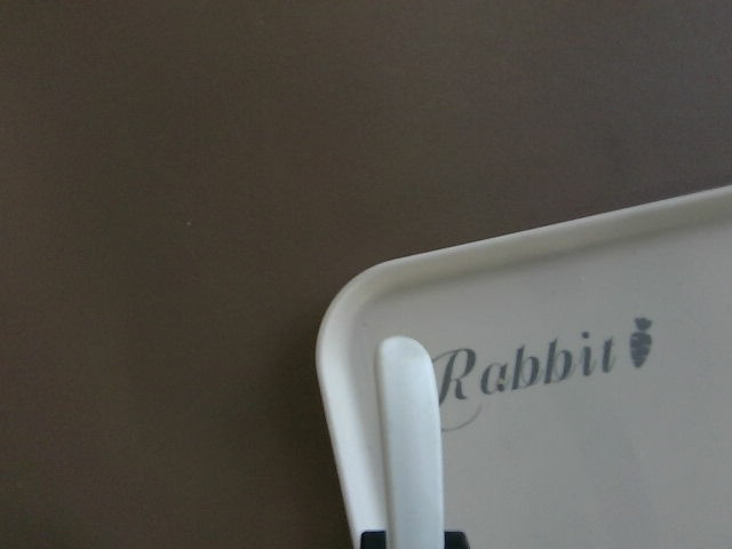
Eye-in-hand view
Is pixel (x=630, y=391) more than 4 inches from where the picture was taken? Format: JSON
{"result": true}

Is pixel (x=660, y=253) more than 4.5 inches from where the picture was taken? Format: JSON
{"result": true}

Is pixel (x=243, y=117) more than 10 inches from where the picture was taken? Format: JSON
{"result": false}

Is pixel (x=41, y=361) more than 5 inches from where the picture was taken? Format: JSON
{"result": true}

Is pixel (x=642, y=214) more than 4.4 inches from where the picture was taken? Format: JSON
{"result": true}

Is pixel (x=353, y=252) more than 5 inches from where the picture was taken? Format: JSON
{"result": true}

